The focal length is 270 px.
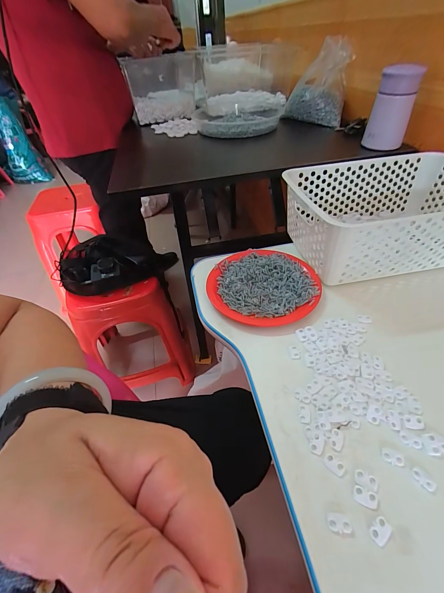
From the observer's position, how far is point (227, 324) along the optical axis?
0.37 m

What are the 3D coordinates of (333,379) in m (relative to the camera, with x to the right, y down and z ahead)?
(0.125, 0.093, 0.304)

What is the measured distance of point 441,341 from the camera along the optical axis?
332mm

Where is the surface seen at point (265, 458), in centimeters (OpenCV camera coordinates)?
(6.1, 23.0, 38.7)

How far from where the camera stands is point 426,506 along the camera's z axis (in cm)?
22.2

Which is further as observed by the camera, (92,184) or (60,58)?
(92,184)

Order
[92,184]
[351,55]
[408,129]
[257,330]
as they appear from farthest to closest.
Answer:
1. [92,184]
2. [351,55]
3. [408,129]
4. [257,330]

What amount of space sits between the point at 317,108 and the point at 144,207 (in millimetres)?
1561

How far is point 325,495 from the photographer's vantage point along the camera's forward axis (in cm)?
23.2

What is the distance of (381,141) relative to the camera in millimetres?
527

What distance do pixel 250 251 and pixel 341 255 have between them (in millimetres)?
160

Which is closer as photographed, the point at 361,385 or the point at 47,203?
the point at 361,385

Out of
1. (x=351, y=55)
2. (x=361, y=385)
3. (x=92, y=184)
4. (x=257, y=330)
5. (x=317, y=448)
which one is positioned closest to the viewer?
(x=317, y=448)

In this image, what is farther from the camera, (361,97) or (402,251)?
(361,97)

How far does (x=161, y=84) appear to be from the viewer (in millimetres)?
1176

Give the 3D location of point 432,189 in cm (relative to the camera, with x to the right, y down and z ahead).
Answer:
(38.1, -19.3, 49.4)

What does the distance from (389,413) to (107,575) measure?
0.945 feet

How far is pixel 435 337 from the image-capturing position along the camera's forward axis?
1.105ft

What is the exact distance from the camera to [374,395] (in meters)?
0.29

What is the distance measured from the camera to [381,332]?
13.69 inches

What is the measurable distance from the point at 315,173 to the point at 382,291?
232mm

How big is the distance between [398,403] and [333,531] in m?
0.14

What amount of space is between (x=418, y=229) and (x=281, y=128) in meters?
0.52
